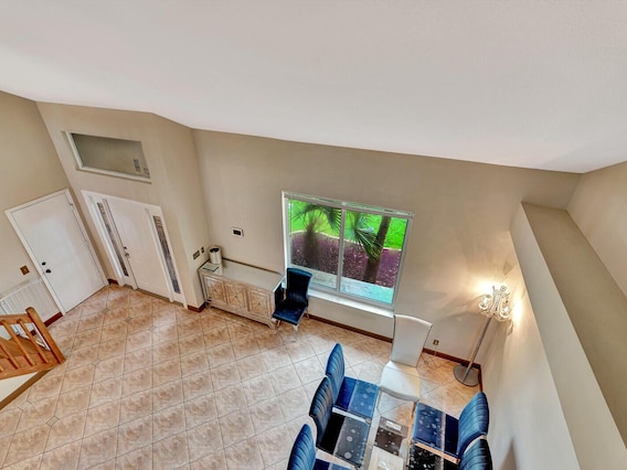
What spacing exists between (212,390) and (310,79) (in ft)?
12.4

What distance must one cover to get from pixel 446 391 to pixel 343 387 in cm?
152

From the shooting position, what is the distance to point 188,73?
164 centimetres

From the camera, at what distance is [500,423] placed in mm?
2766

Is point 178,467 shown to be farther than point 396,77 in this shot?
Yes

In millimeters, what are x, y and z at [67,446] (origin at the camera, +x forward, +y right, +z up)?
(3057, -2648, -2275)

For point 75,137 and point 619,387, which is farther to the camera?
point 75,137

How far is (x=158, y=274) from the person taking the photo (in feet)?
15.7

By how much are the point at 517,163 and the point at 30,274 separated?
6.17 m

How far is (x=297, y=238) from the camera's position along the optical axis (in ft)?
14.1

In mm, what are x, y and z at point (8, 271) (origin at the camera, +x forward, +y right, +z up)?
(3846, -4150, -501)

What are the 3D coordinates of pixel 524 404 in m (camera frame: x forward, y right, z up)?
(2.25, 1.64, -1.32)

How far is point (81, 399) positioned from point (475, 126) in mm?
4975

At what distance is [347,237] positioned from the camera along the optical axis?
3.99 m

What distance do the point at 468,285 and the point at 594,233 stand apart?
1.48 m

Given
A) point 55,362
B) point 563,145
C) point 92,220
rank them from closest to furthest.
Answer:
point 563,145 → point 55,362 → point 92,220

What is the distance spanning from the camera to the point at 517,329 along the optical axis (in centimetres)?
287

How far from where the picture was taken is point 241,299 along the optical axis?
4.51 m

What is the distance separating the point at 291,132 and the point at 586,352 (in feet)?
8.30

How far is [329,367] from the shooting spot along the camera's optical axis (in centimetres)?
292

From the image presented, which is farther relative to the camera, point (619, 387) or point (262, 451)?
point (262, 451)

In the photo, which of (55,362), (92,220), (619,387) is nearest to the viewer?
(619,387)

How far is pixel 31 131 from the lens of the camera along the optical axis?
3.87 meters
